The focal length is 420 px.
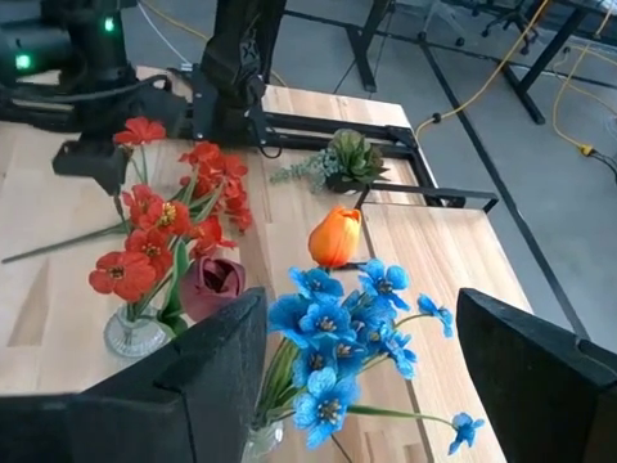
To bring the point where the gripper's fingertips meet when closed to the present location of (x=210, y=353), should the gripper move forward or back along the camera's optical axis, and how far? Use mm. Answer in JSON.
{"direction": "back", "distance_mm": 38}

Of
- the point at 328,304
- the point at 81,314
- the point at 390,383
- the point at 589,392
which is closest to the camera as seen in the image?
the point at 589,392

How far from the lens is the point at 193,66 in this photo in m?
0.802

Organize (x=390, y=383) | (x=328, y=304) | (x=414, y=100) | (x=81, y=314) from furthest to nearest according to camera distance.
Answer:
(x=414, y=100), (x=390, y=383), (x=81, y=314), (x=328, y=304)

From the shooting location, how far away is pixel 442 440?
0.373 m

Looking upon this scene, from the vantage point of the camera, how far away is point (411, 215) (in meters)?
0.540

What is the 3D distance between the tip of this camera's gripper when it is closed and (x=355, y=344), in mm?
143

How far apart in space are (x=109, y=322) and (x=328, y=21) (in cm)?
302.9

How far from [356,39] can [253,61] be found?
250.4cm

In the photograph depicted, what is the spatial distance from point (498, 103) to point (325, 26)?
4.501ft

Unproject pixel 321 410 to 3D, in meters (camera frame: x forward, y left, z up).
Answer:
(0.192, -0.007, -0.083)

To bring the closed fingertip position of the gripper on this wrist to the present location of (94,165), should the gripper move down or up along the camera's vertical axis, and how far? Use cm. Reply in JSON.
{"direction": "up", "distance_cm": 8.1}

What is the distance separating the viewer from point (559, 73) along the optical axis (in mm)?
3590

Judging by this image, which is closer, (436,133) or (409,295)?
(409,295)

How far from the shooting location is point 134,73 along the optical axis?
0.428 metres

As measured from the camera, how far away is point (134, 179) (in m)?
0.644

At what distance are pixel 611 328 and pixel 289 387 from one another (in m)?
2.252

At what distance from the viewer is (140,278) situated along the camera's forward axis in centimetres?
26.0

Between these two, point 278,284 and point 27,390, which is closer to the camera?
point 27,390

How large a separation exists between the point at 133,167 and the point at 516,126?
2874 mm

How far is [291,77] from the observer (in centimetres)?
244.8

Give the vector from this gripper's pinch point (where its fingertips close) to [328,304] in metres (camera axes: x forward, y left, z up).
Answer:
(0.126, 0.005, -0.022)

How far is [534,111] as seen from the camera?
3007mm

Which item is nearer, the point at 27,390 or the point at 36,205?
the point at 27,390

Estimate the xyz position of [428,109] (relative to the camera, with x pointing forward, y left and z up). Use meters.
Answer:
(2.666, -0.785, 0.791)

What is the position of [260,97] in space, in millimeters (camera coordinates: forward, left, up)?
(734, 83, 236)

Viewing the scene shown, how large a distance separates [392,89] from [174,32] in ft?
4.473
